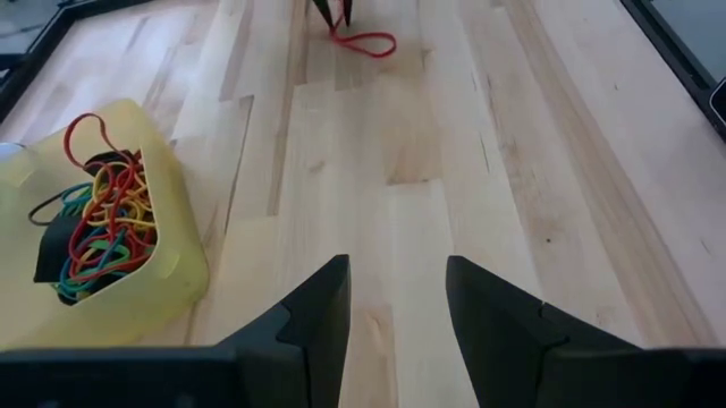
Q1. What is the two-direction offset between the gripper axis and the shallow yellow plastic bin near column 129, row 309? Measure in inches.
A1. left 6.3 / down 3.3

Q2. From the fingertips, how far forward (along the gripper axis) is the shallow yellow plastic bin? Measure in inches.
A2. 3.8

